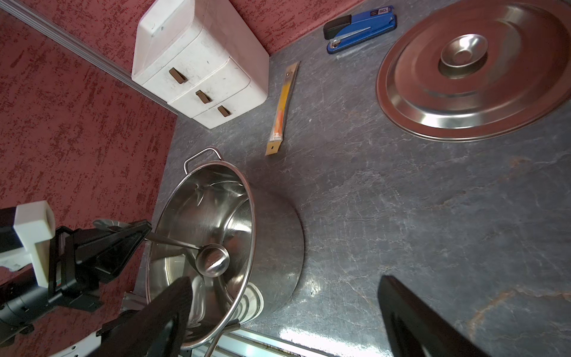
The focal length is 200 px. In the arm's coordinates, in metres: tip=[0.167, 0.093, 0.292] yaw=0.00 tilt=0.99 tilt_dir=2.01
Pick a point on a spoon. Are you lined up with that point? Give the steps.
Spoon: pixel (212, 260)
Spot straight below the gripper: (381, 274)
Offset right in the picture ≈ -0.319 m
Offset up in the picture ≈ 0.019 m
Picture right, in the arm's axes = (cos(yaw), sin(yaw)) = (cos(0.00), sin(0.00)) = (1.000, 0.000)
Picture up, in the arm's axes = (-sin(yaw), cos(yaw)) = (0.000, 1.000)
Move = offset right × picture right + offset up × picture up = -0.319 × (1.000, 0.000) + 0.019 × (0.000, 1.000) = (-0.319, 0.019) m
Target = tip + move = (0.167, 0.093) + (-0.319, 0.019) = (-0.152, 0.112) m
Distance to move = √((-0.319)² + 0.019²) = 0.320 m
Lined up (within 0.02 m)? 0.320 ≥ 0.02, so no
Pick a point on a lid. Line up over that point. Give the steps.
Lid: pixel (494, 102)
Spot straight below the gripper: (381, 274)
Offset right in the picture ≈ 0.192 m
Offset up in the picture ≈ 0.219 m
Picture right, in the arm's axes = (cos(yaw), sin(yaw)) = (cos(0.00), sin(0.00)) = (1.000, 0.000)
Picture up, in the arm's axes = (-sin(yaw), cos(yaw)) = (0.000, 1.000)
Move = offset right × picture right + offset up × picture up = 0.192 × (1.000, 0.000) + 0.219 × (0.000, 1.000) = (0.192, 0.219) m
Target = tip + move = (0.167, 0.093) + (0.192, 0.219) = (0.359, 0.312) m
Distance to move = √(0.192² + 0.219²) = 0.291 m
Already lined up (within 0.02 m)? 0.291 ≥ 0.02, so no
